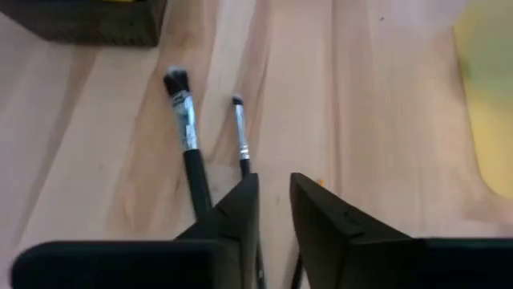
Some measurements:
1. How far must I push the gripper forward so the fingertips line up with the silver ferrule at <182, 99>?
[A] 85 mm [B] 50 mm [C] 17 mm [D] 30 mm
[A]
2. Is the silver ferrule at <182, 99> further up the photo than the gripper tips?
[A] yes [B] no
[A]
